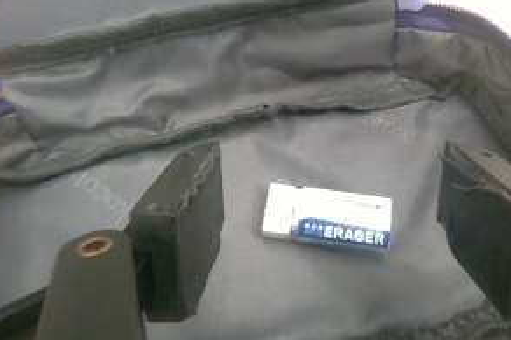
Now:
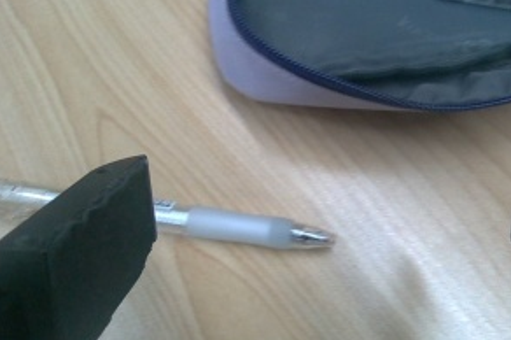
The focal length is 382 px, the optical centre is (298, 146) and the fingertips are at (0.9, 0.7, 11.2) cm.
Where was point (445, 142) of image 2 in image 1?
out of view
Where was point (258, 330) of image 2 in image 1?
out of view
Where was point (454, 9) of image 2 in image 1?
[281, 259]
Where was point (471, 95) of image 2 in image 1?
out of view
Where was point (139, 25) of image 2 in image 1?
out of view
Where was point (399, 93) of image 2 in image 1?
out of view
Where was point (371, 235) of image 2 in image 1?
out of view
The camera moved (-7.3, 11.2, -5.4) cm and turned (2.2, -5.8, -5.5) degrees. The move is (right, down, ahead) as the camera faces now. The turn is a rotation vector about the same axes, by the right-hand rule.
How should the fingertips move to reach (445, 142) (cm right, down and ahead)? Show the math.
In image 1: out of view, so can't triangulate
Depth by eye: about 16.2 cm
Right of the camera = (x - centre x) * depth / focal length = (445 - 298) * 16.2 / 382 = 6.2 cm
Down from the camera = (y - centre y) * depth / focal length = (142 - 146) * 16.2 / 382 = -0.2 cm
From the fingertips = (right, down, depth) - fingertips = (6.2, -0.2, 16.2) - (0.9, 0.7, 11.2) = (5.3, -0.9, 5.0) cm
Would the fingertips close on that exact spot? no
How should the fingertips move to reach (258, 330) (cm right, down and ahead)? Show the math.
In image 1: out of view, so can't triangulate
Depth by eye: about 13.0 cm
Right of the camera = (x - centre x) * depth / focal length = (258 - 298) * 13.0 / 382 = -1.4 cm
Down from the camera = (y - centre y) * depth / focal length = (330 - 146) * 13.0 / 382 = 6.3 cm
From the fingertips = (right, down, depth) - fingertips = (-1.4, 6.3, 13.0) - (0.9, 0.7, 11.2) = (-2.3, 5.6, 1.8) cm
Would the fingertips close on that exact spot? no
